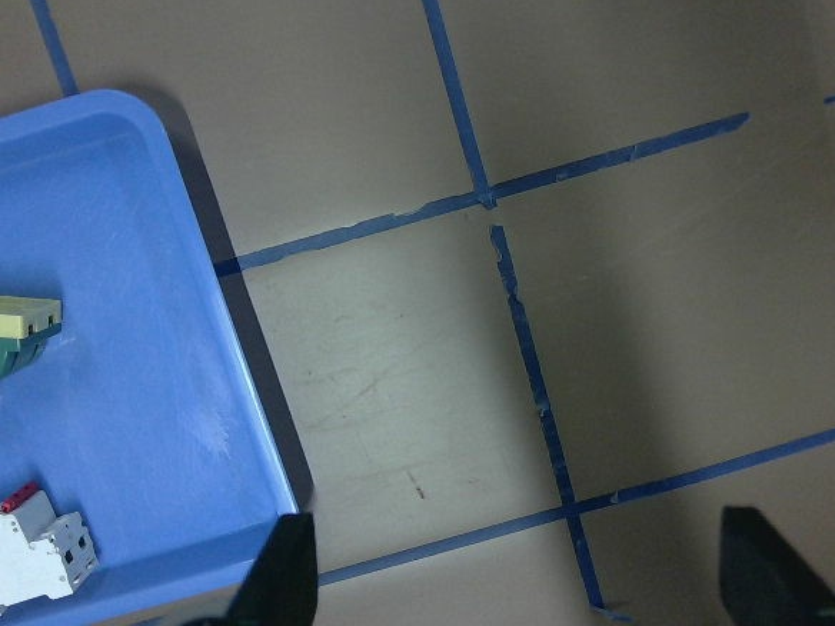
Q1. Tell me the sideways distance I'd have to cover to line up with the blue tray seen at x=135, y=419. [centimeters]
A1. left by 24.1 centimetres

Q2. How far does the arm still need to advance before the fingertips are even with the blue tray (centimeters)?
A2. about 29.7 centimetres

